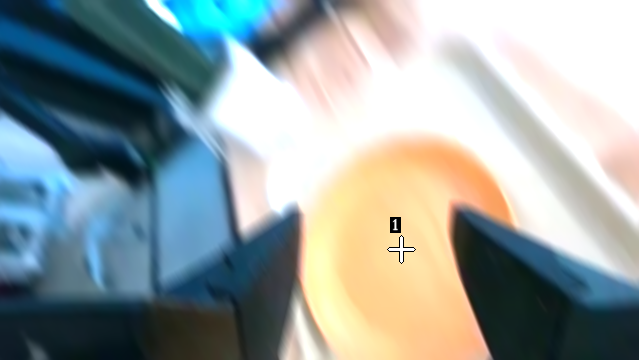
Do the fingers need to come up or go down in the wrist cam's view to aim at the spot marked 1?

down

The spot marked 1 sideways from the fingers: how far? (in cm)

5.0 cm to the right

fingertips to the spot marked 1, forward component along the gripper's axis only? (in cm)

roughly 25.4 cm

